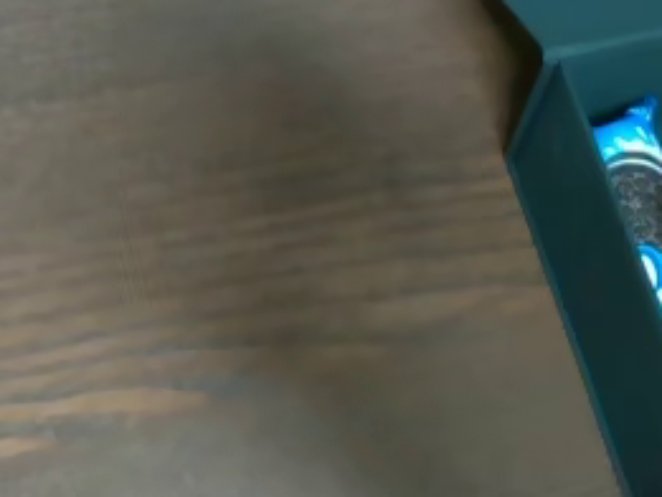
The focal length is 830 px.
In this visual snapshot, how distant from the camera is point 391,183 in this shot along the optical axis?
360 millimetres

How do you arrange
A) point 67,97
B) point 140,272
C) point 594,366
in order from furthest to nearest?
point 67,97
point 140,272
point 594,366

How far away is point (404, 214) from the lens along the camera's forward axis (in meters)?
0.355

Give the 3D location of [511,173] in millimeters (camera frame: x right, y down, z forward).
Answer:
(80, -33, 359)

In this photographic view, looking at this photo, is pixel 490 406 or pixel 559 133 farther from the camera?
pixel 490 406

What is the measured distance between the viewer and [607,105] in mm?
329

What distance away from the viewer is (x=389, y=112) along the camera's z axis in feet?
1.218

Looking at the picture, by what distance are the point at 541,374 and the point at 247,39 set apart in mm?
198

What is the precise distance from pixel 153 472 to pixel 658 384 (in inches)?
7.45

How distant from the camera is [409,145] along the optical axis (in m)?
0.366

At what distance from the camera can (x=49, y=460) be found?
0.322m

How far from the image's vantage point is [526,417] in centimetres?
32.6

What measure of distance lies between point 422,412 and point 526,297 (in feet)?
0.217

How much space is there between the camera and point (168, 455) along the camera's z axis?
1.057ft

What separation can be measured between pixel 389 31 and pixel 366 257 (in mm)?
111

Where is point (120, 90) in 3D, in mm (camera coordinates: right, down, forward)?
(-89, -68, 374)

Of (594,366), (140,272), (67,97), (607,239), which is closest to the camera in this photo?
(607,239)

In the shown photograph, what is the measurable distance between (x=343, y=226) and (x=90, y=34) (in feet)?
0.466

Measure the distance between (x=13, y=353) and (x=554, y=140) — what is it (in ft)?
0.736

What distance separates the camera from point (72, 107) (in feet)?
1.217

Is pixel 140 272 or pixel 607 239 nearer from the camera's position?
pixel 607 239

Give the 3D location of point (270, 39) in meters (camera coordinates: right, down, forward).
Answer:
(-0.026, -0.094, 0.383)
